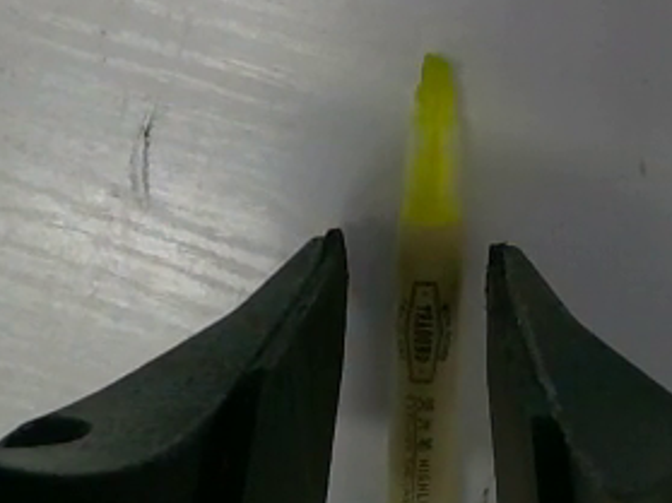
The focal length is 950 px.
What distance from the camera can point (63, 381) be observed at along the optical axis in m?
0.170

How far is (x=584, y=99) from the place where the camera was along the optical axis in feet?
0.478

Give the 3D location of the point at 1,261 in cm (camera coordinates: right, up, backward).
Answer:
(-5.4, -0.1, -16.4)

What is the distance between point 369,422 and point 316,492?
0.045 m

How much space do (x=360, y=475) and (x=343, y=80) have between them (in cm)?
6.9

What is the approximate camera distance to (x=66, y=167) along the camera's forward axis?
157 millimetres

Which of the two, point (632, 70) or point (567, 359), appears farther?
point (632, 70)

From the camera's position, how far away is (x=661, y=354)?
0.158m

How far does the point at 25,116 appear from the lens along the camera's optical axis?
15.5 cm

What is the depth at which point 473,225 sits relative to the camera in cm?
15.4

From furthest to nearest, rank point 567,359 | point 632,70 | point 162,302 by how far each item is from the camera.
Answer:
point 162,302, point 632,70, point 567,359

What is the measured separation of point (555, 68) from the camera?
0.474 feet

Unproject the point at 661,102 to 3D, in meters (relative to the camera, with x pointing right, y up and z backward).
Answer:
(0.052, 0.024, -0.144)

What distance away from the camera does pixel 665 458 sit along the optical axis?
0.236 feet

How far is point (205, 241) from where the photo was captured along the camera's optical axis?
15.9 cm

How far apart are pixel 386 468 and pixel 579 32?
0.268ft

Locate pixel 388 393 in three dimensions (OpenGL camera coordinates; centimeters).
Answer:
(0.9, -2.4, -16.4)

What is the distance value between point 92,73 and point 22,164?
19 millimetres

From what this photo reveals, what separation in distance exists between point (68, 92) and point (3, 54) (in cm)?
1.1

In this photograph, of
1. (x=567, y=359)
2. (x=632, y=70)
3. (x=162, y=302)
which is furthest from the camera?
(x=162, y=302)
